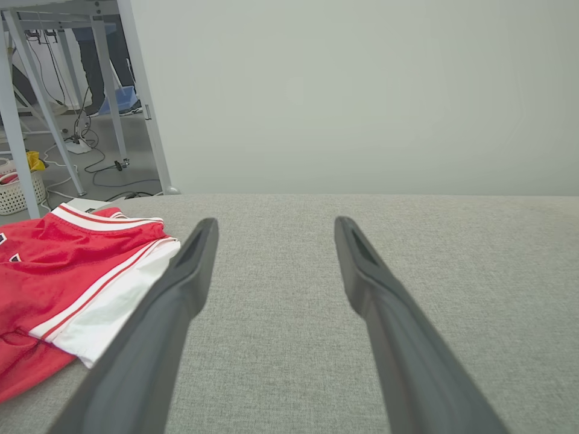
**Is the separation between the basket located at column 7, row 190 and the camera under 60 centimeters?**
no

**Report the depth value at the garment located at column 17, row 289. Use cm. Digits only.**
22.4

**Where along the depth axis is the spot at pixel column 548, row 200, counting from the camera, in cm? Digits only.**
46.8

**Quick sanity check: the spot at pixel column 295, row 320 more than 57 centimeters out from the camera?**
no

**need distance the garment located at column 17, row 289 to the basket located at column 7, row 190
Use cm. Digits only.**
120.6

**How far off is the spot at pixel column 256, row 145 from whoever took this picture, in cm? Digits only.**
66.7

